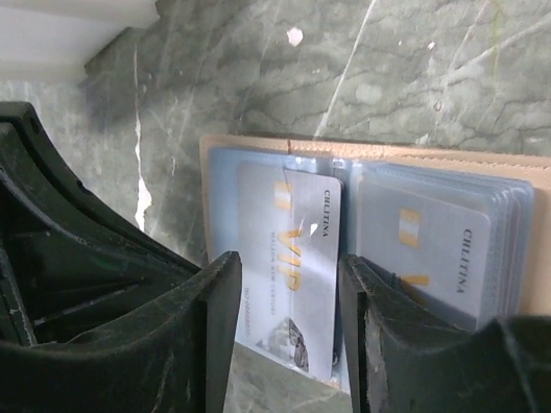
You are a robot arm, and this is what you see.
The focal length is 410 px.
<question>tcp to the grey VIP credit card at pixel (288, 208) along the approach axis, how far
Use millimeters.</question>
<answer>22 mm</answer>
<question>lateral delta fingertips to the grey VIP credit card at pixel (288, 208)
Use millimeters.</question>
<answer>4 mm to the left</answer>
